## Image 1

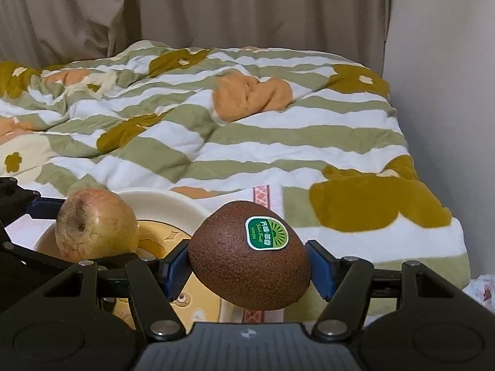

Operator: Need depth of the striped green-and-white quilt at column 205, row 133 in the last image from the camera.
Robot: Looks like 26.7 inches.
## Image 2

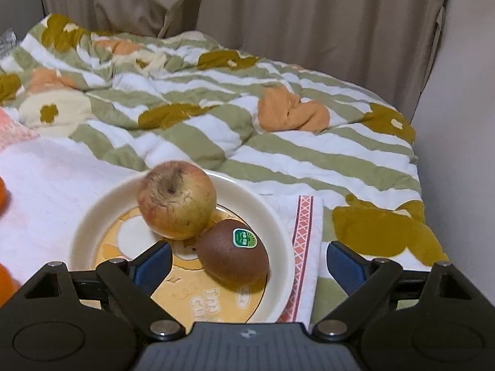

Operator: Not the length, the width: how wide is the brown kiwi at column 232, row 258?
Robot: roughly 2.2 inches
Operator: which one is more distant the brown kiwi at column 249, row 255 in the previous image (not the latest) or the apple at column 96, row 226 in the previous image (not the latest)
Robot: The farther one is the apple.
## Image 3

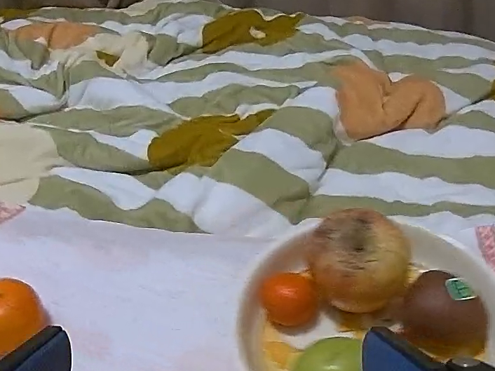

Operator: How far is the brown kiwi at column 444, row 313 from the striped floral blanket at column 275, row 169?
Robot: Somewhere around 17.8 inches.
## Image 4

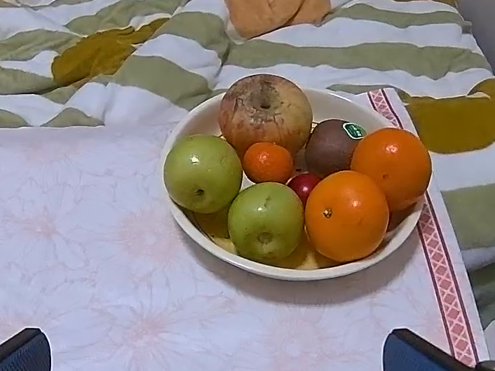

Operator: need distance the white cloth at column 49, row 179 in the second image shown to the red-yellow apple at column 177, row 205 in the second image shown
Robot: Best guess: 8.3 inches.
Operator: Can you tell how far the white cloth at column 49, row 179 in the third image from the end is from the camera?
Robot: Roughly 12.0 inches.
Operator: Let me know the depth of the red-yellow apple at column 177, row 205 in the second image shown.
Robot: Its depth is about 9.2 inches.
